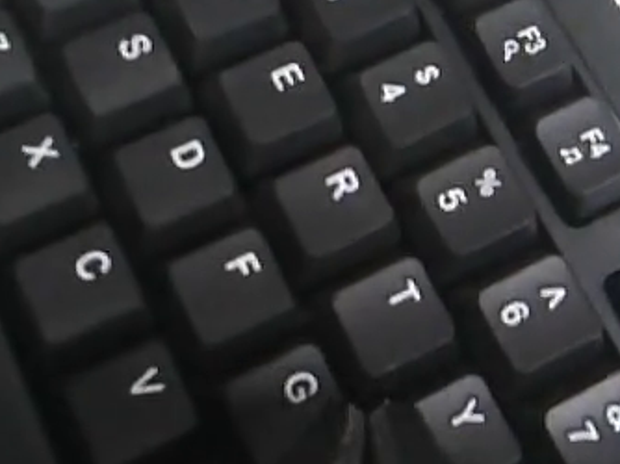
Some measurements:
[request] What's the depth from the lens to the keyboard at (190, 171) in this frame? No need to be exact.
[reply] approx. 13 cm
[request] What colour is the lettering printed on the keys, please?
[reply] White
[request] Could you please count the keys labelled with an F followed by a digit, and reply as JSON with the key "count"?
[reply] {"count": 2}
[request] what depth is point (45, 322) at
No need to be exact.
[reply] approx. 13 cm
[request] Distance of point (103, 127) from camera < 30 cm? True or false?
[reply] true
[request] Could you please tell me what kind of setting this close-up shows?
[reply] It shows a close-up of a computer keyboard, seen at an angle.
